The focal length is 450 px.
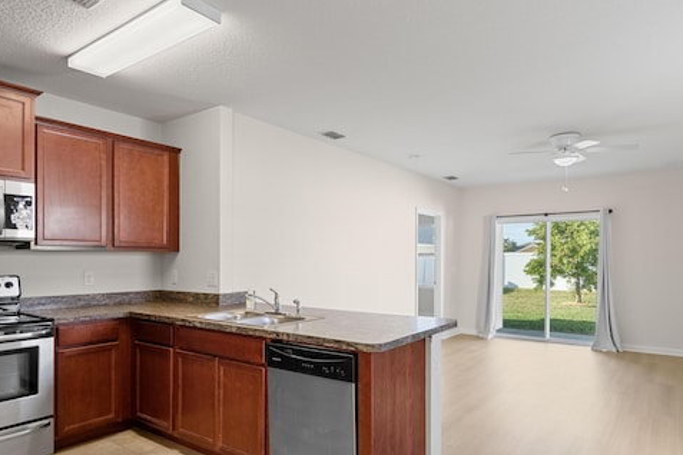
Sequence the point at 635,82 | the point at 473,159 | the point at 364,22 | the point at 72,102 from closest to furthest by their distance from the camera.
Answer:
the point at 364,22
the point at 635,82
the point at 72,102
the point at 473,159

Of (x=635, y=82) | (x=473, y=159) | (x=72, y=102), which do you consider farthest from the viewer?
(x=473, y=159)

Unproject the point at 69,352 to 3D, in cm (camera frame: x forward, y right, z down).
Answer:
(300, -178, 83)

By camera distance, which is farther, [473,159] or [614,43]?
[473,159]

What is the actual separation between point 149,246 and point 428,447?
2.68 meters

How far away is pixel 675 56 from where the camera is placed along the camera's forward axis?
8.93 feet

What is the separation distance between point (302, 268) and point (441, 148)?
6.72ft

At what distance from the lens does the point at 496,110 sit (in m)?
3.78

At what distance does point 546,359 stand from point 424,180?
2.97 m

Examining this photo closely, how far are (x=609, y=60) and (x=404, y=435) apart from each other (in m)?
2.55

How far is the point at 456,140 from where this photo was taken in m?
4.76

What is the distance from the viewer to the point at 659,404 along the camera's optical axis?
3.87 m

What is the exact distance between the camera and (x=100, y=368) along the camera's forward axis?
10.4 feet

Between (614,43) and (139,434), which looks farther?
(139,434)

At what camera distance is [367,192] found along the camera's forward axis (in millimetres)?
5479

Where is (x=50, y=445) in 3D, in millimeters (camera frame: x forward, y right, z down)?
(2816, -1808, 1366)

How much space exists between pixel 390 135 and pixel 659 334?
4.83 meters

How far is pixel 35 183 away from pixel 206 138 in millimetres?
1264

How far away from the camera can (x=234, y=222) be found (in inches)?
152

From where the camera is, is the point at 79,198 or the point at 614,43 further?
the point at 79,198

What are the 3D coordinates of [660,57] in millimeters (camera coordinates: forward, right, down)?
(2747, 1937, -1022)

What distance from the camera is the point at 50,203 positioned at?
3250 millimetres

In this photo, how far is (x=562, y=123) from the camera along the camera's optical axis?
161 inches
